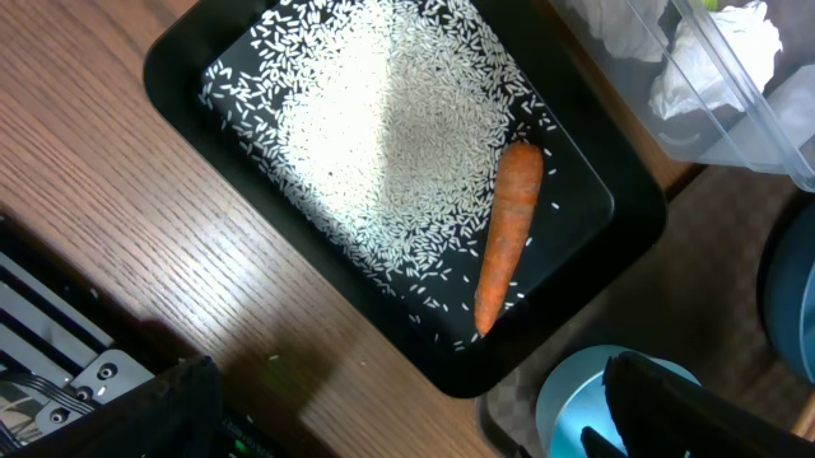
how far ahead of the gripper tips is the carrot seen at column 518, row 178 along its axis
Answer in cm. No need to be exact. Number only. 17
how far to the black tray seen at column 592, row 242 from the fingertips
Answer in cm. No need to be exact. Number only. 24
left/right distance from the fingertips to the carrot
Answer in cm. No need to be exact. Number only. Positive means right. 7
